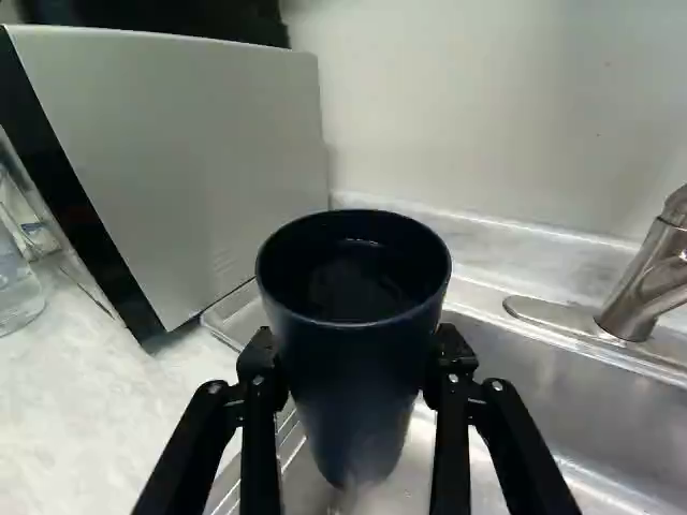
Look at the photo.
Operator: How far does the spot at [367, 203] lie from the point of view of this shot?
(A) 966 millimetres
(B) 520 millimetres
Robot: B
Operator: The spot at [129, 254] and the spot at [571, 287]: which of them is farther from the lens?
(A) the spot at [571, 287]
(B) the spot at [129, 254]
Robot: A
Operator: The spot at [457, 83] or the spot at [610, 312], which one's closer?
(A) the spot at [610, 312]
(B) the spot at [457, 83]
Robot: A
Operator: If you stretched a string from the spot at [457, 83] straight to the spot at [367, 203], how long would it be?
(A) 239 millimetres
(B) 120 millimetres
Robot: A
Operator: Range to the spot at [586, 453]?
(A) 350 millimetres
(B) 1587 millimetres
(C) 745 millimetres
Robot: A
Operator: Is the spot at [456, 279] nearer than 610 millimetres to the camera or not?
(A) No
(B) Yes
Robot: B
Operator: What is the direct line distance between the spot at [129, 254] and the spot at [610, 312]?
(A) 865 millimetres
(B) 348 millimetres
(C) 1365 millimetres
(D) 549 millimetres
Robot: D
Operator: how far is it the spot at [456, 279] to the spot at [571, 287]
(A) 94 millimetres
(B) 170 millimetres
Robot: B
